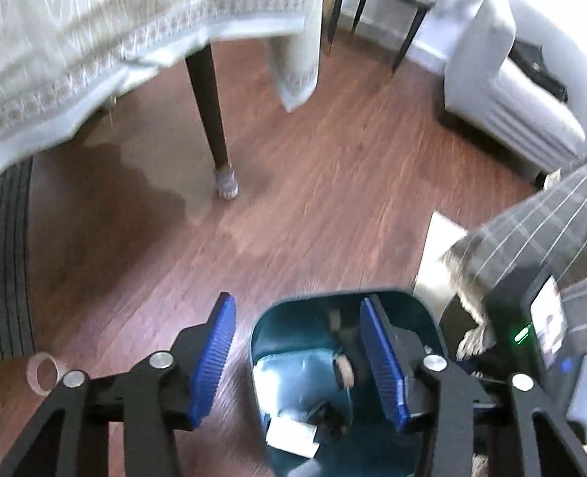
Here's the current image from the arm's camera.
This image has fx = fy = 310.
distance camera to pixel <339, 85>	43.2 inches
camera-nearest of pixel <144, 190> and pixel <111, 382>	Pixel <111, 382>
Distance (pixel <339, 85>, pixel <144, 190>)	32.5 inches
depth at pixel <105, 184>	26.5 inches
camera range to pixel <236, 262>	25.5 inches
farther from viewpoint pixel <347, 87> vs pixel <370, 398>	Pixel <347, 87>
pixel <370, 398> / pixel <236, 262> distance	15.0 inches
